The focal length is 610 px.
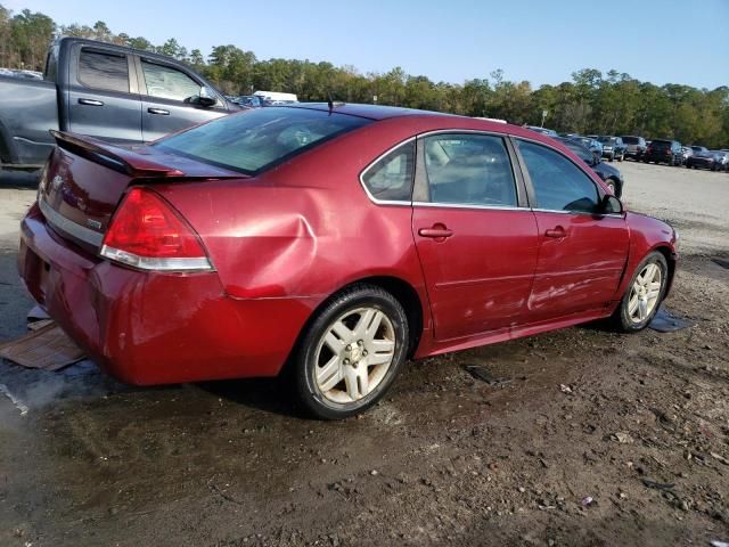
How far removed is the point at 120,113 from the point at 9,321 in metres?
4.62

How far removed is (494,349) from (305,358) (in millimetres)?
1889

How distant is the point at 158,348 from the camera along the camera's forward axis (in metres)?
2.50

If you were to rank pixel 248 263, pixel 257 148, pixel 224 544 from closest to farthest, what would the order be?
pixel 224 544
pixel 248 263
pixel 257 148

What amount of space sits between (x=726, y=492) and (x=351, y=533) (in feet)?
5.85

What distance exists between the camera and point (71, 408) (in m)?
3.01

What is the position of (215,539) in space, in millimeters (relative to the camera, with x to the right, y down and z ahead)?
(-544, 973, 2230)

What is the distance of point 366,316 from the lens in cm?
307

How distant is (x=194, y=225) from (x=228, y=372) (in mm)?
695

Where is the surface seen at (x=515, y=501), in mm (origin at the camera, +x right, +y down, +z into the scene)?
(645, 976, 2605)

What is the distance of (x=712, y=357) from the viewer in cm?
455

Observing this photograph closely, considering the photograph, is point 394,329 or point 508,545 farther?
point 394,329

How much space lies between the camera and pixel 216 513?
2.37m

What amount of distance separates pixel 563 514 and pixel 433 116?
2150 millimetres

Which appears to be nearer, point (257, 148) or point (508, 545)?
point (508, 545)

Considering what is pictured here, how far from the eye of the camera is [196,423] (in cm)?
300

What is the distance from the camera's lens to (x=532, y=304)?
3898mm

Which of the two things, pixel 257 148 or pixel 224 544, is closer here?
pixel 224 544

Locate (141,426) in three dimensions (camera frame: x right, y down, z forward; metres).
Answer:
(-1.07, 0.73, 2.92)

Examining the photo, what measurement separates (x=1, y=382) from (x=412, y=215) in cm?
232

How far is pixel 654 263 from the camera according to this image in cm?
497

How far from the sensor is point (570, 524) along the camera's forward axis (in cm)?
250

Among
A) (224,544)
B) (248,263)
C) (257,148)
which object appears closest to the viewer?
(224,544)
